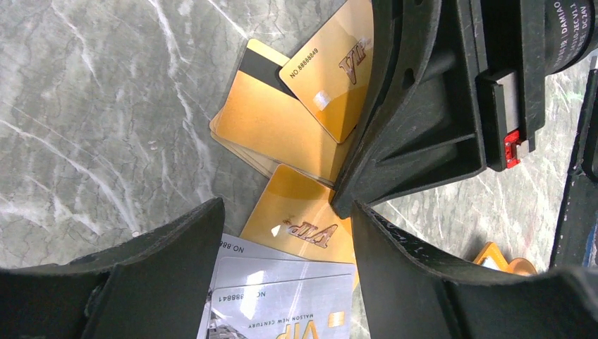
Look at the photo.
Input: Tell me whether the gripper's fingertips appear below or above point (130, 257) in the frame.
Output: Above.
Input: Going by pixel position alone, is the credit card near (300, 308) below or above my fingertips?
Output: Below.
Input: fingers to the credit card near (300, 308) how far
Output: 0.065 m.
